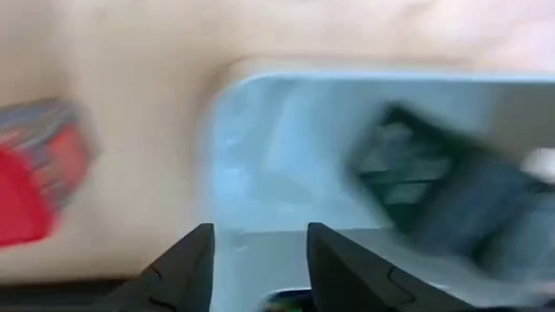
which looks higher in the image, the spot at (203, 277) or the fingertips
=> In the image, the fingertips appear higher than the spot at (203, 277).
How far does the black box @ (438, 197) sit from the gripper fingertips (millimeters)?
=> The fingertips are 117 mm from the black box @ (438, 197).
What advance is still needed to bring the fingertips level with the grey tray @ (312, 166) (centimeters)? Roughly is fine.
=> 13 cm.
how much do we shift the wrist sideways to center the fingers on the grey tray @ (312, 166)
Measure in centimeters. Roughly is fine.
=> From here, 5 cm right.
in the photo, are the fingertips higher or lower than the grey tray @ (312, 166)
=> The fingertips are lower in the photo.
